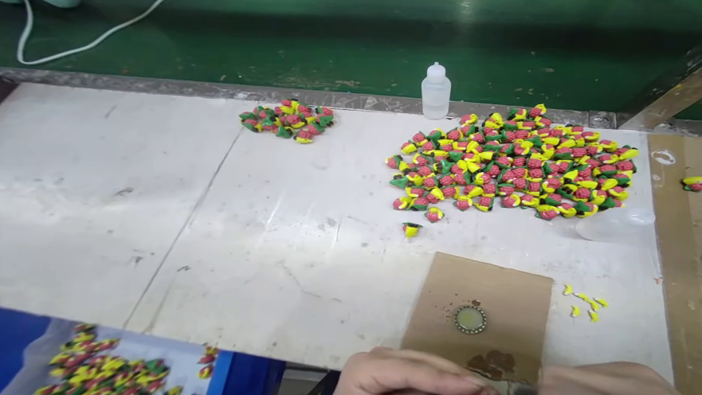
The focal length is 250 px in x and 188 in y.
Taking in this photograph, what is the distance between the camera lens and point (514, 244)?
238mm

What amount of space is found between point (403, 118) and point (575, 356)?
40.7 centimetres

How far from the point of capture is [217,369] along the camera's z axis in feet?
1.355

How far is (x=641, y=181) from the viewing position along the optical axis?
0.689 feet

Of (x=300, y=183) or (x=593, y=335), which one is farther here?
(x=300, y=183)

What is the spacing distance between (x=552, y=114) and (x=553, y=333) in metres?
0.347

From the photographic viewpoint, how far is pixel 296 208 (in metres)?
0.346

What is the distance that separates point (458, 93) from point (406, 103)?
0.083 meters

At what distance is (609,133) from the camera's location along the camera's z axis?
0.242m

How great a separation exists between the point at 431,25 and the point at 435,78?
25.5 cm

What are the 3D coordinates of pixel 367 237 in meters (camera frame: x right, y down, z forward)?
(0.022, 0.063, 0.298)

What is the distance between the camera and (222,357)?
411 mm

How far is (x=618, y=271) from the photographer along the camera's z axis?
0.623 ft

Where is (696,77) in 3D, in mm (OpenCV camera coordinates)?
(312, -150, 149)

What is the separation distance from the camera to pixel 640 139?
0.225 m

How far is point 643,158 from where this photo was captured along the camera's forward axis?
21.8 cm

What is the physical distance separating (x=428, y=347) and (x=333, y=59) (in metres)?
0.549

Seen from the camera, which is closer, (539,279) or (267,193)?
(539,279)

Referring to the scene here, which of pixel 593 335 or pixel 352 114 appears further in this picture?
pixel 352 114

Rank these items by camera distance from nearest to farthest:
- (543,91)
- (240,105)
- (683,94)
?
(683,94)
(543,91)
(240,105)

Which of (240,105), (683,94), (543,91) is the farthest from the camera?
(240,105)

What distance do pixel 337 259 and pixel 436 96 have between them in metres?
0.280

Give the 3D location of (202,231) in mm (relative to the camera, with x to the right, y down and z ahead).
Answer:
(-172, 56, 375)
